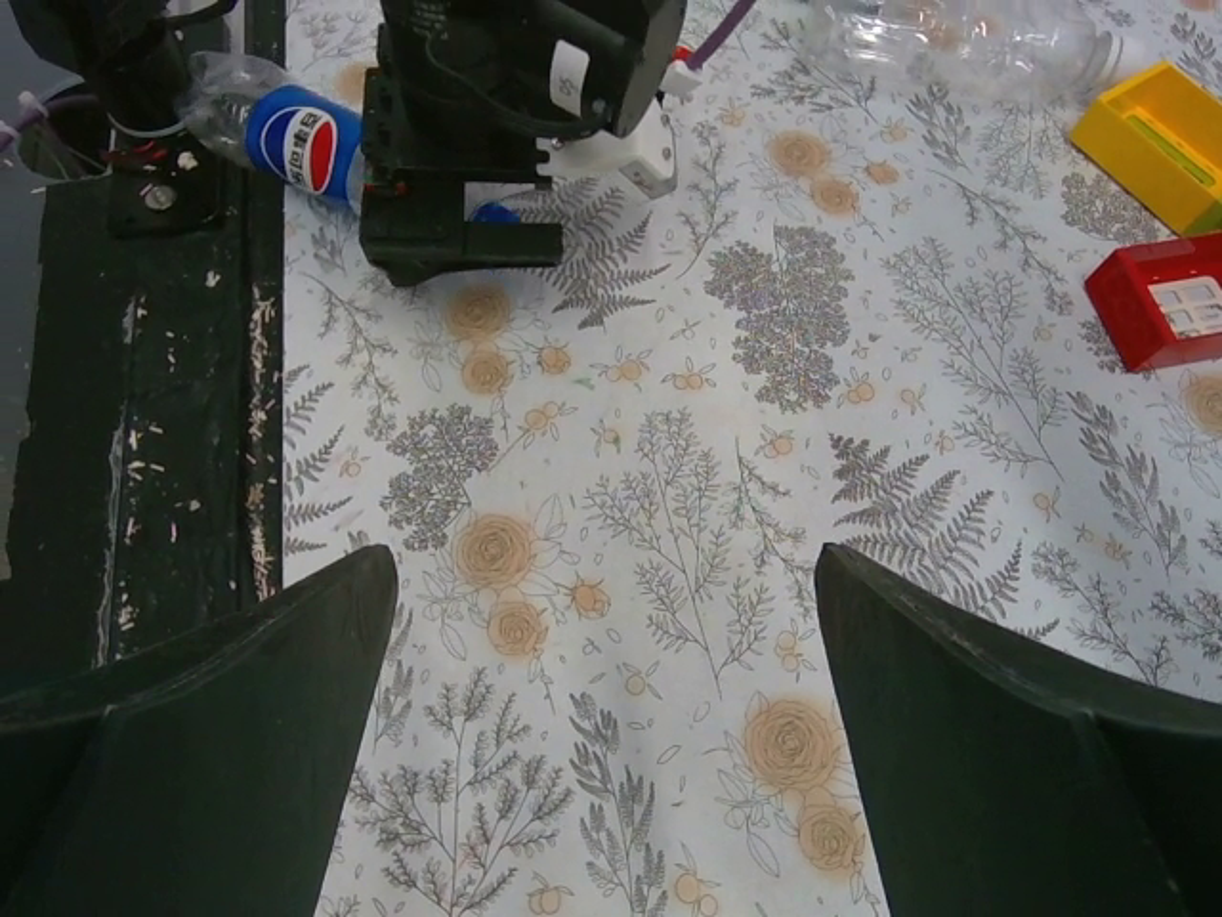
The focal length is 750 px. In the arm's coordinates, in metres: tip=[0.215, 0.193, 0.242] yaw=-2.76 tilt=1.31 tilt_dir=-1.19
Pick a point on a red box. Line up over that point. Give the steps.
Red box: at (1138, 325)
Spot straight below the gripper: (602, 711)
Offset right in the picture ≈ 0.297 m
Offset up in the picture ≈ 0.202 m
Picture right, in the arm's axes = (cos(yaw), sin(yaw)) = (cos(-2.76), sin(-2.76)) = (-0.928, -0.372)
Picture up, in the arm's axes = (-sin(yaw), cos(yaw)) = (0.372, -0.928)
Move = offset right * picture right + offset up * picture up = 0.297 * (-0.928, -0.372) + 0.202 * (0.372, -0.928) = (-0.200, -0.298) m
Goal = tip + move = (0.215, 0.193) + (-0.200, -0.298) = (0.015, -0.105) m
Distance to move = sqrt((-0.200)^2 + (-0.298)^2) = 0.359 m
Lined up before moving (within 0.02 m)? 0.359 >= 0.02, so no
